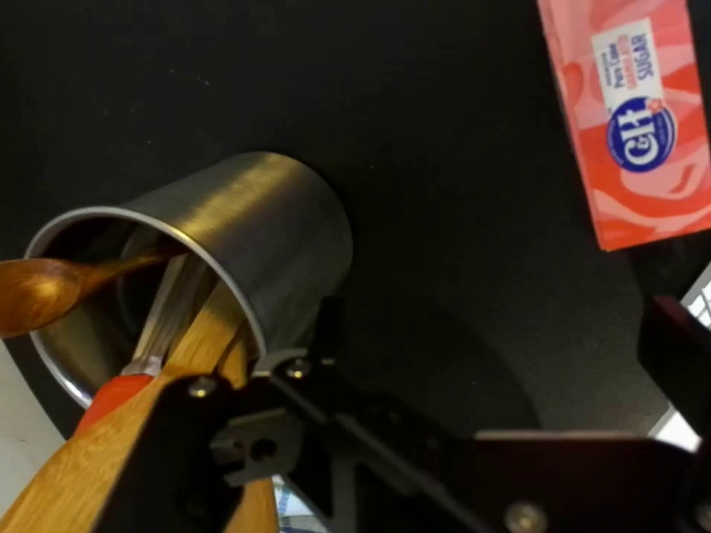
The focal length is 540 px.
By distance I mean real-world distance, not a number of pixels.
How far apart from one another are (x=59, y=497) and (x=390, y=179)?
0.260 metres

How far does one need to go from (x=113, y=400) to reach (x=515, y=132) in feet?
0.890

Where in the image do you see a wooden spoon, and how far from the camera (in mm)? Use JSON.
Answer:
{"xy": [7, 297], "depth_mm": 259}

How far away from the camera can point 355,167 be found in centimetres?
38.3

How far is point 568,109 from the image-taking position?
0.585 feet

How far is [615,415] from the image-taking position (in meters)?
0.396

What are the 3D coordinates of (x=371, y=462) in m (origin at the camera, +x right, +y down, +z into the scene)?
(0.003, 0.032, 0.088)

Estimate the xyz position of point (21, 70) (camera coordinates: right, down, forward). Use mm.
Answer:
(-254, -150, 436)

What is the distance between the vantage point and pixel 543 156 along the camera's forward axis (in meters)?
0.339

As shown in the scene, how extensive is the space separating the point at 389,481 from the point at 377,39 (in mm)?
313

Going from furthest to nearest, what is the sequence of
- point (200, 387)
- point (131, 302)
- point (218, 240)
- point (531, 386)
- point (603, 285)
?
point (531, 386), point (603, 285), point (131, 302), point (218, 240), point (200, 387)

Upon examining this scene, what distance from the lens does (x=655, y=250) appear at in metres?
0.340

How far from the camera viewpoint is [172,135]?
1.369 feet

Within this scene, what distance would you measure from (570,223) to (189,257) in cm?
24.2

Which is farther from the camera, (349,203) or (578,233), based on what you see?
(349,203)

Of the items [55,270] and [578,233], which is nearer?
[55,270]

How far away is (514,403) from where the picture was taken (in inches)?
16.56

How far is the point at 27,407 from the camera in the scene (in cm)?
63.9
